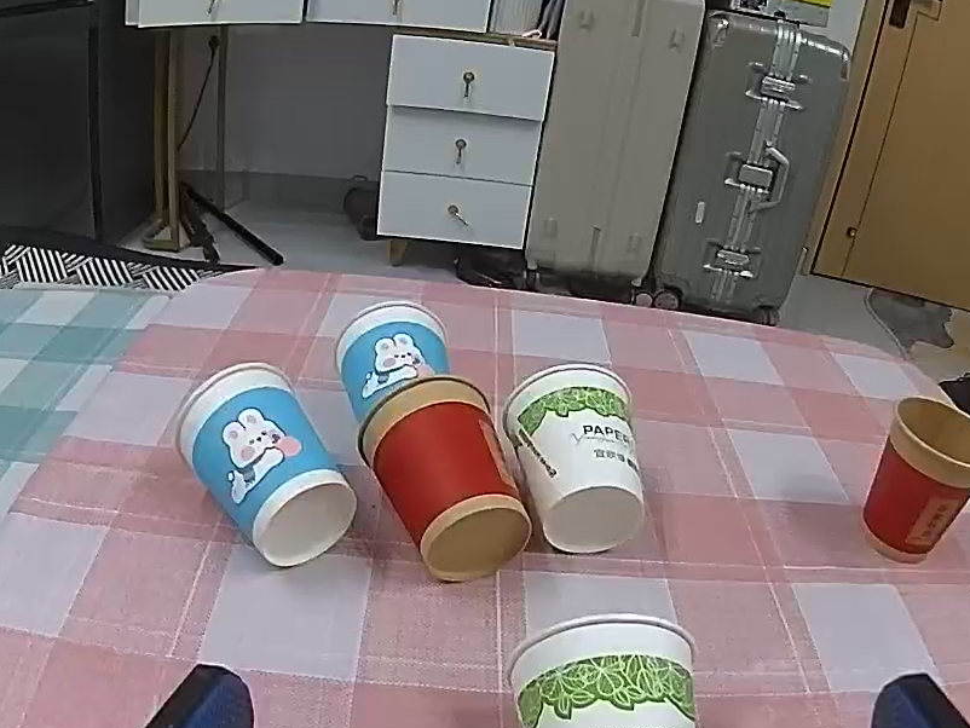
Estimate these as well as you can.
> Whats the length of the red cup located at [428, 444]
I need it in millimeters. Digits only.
102
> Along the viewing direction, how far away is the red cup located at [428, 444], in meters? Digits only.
0.354
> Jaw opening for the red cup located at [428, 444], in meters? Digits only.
0.059
